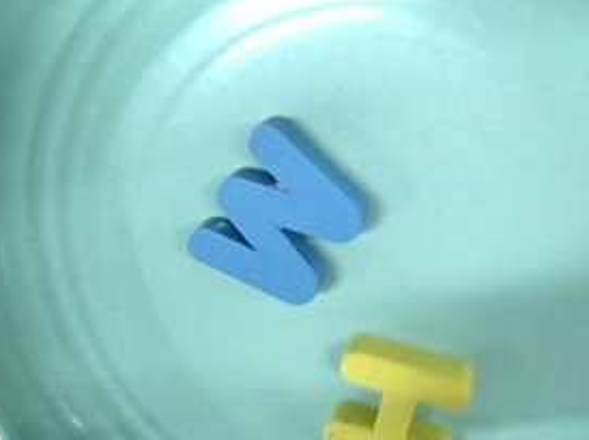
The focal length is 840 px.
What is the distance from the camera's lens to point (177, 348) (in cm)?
22.0

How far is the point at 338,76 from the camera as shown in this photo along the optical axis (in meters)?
0.183

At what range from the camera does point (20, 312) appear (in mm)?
215

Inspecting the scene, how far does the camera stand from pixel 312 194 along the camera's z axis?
7.33 inches

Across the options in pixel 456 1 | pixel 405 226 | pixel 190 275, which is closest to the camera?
pixel 456 1

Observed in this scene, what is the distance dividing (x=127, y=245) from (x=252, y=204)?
3.9 cm

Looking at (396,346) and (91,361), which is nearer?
(396,346)

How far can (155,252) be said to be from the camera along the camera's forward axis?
0.212 meters

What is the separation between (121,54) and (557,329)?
4.60 inches

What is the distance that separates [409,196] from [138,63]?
6.7 centimetres

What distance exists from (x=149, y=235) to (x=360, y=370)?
6.1 centimetres

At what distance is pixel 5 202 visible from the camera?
0.678 ft

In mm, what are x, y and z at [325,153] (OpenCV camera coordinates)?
(7, -15, 189)

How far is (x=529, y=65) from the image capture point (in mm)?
169

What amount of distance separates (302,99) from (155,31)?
0.114 feet

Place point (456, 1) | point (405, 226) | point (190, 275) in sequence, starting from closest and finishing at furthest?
point (456, 1)
point (405, 226)
point (190, 275)

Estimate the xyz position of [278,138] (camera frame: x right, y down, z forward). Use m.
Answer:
(-0.003, -0.018, 0.185)

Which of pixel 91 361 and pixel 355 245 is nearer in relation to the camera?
pixel 355 245

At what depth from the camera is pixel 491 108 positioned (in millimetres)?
175

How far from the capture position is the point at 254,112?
191 millimetres

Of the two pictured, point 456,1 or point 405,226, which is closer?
point 456,1

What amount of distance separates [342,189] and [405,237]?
0.063ft

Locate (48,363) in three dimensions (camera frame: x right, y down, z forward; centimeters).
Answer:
(-6.1, 3.6, 22.0)
